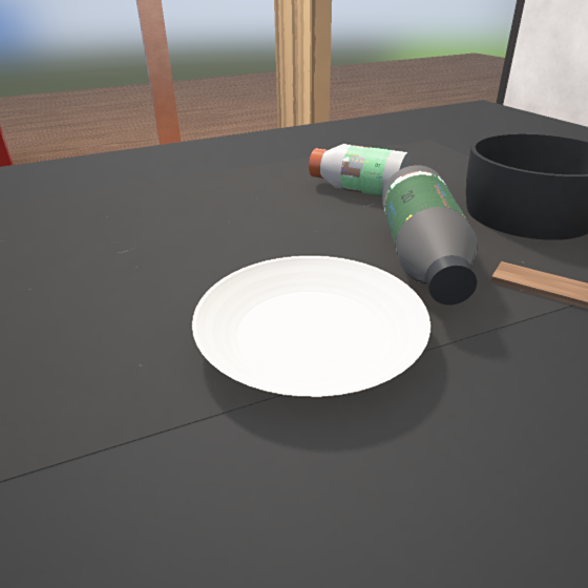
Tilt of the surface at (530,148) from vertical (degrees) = 1 deg
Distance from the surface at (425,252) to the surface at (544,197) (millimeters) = 146 mm
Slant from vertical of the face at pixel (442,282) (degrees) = 0 deg
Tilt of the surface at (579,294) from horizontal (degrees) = 2 deg
